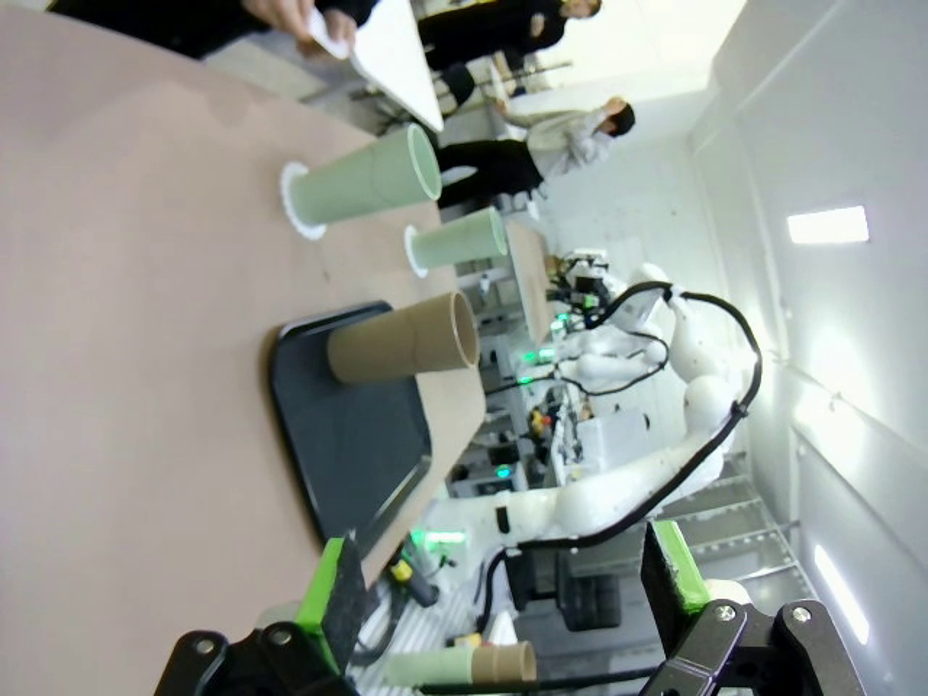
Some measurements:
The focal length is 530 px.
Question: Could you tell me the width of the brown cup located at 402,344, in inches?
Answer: About 2.9 in.

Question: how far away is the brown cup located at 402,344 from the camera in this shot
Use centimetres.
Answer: Depth: 55.7 cm.

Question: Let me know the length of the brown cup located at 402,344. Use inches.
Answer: It's 6.8 in long.

